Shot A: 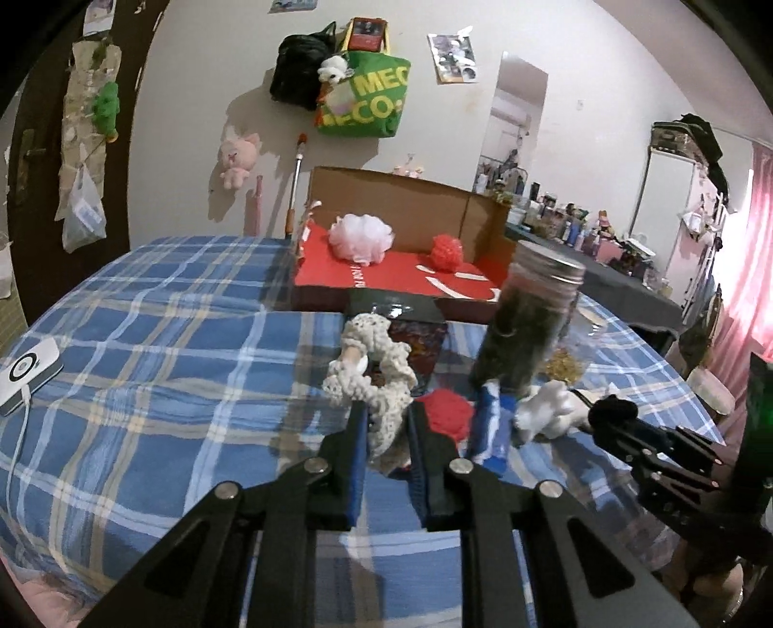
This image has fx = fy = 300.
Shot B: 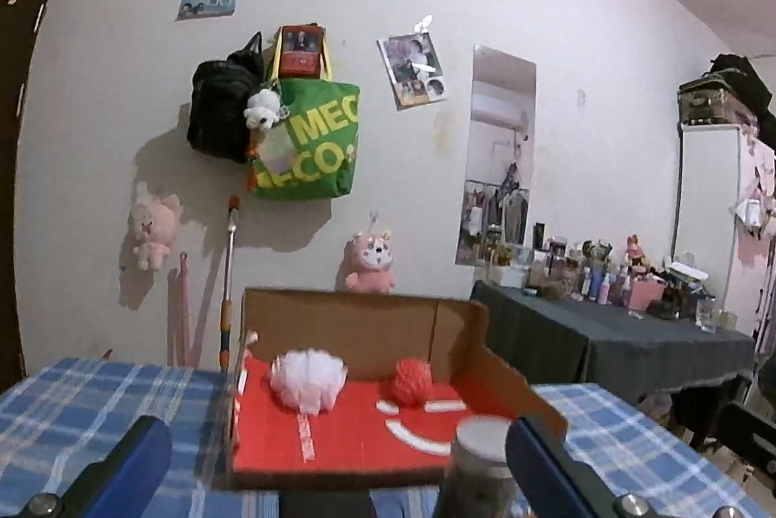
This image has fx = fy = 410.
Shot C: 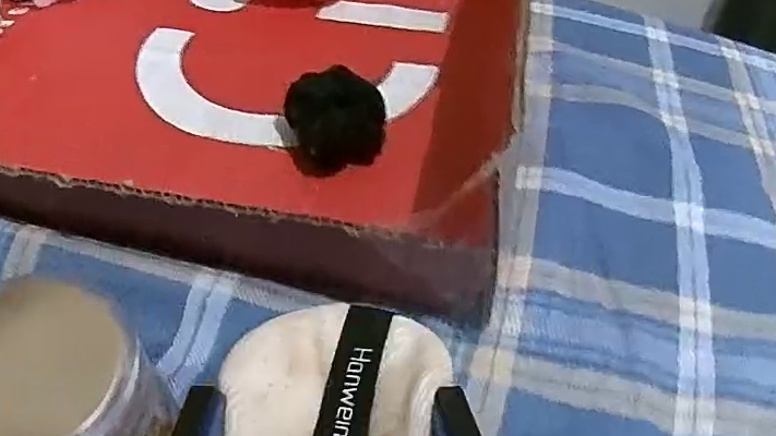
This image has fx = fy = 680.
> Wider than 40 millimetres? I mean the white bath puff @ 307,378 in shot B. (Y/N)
Y
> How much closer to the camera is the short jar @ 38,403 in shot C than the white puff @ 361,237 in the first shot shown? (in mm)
309 millimetres
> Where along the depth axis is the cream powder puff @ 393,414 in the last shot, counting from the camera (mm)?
114 millimetres
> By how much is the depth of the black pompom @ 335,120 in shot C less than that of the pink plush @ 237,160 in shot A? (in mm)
713 millimetres
